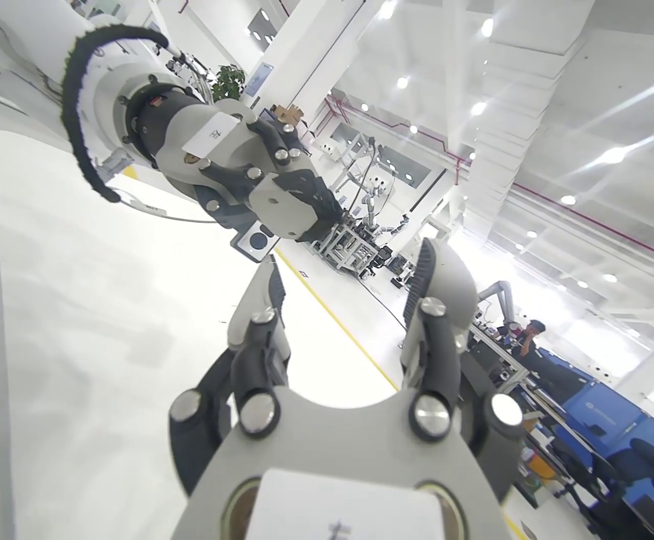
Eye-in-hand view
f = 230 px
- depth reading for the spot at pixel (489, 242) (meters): 7.06
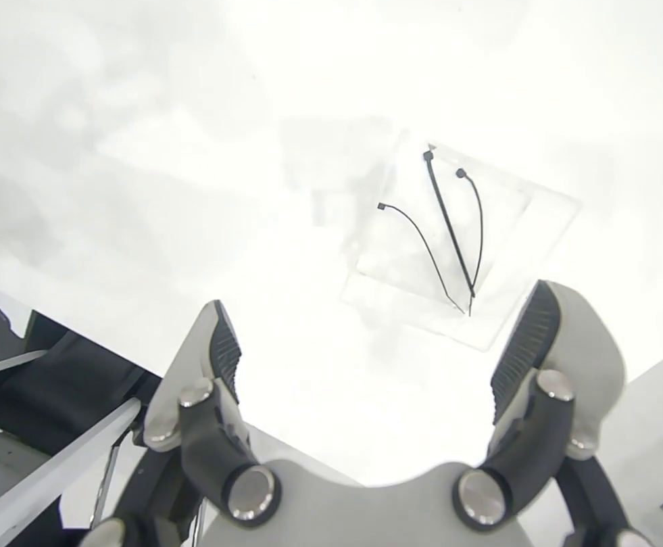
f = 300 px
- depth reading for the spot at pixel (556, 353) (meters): 0.07
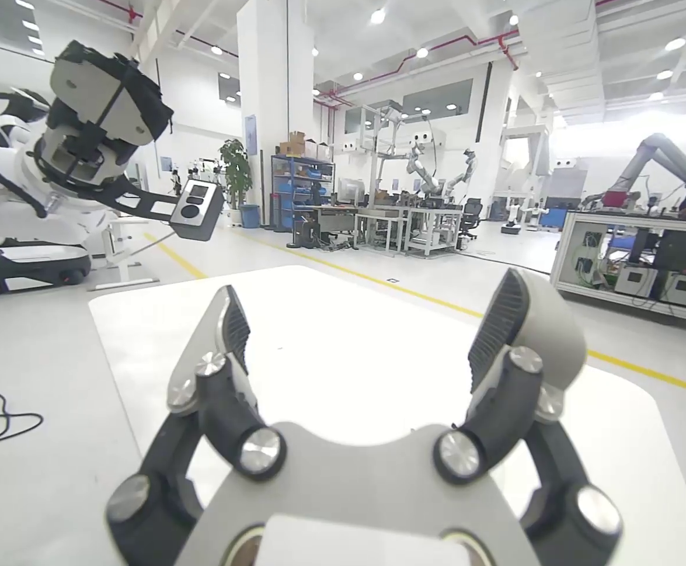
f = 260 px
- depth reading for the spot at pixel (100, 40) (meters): 5.28
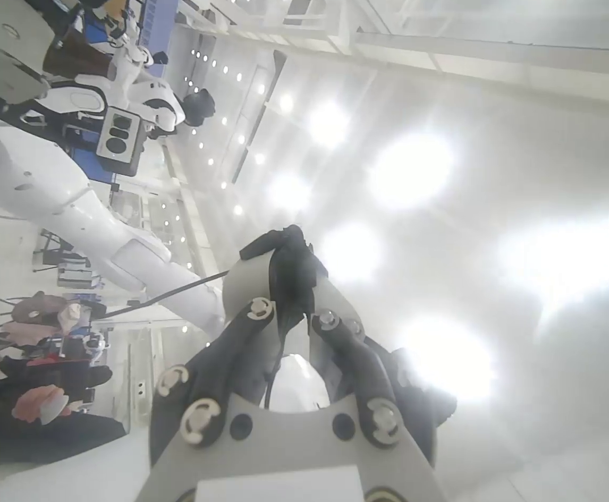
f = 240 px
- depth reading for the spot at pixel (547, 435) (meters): 2.70
